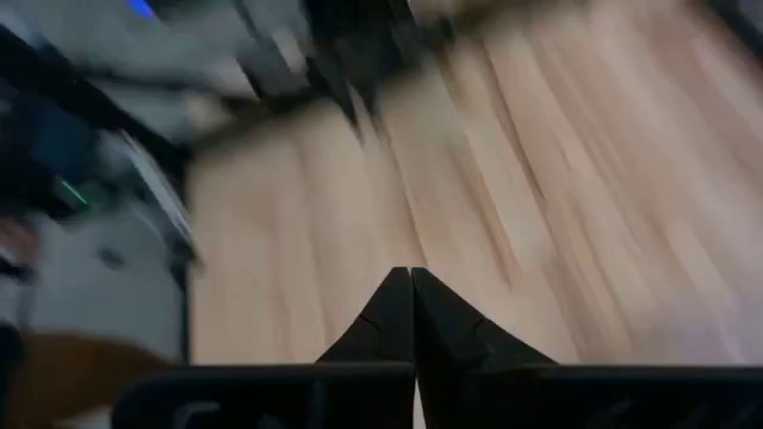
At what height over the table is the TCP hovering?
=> I'd estimate 31.1 cm.
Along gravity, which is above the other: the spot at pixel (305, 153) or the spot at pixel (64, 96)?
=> It's the spot at pixel (64, 96).
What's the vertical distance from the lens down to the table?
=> The camera is at 41.8 cm.
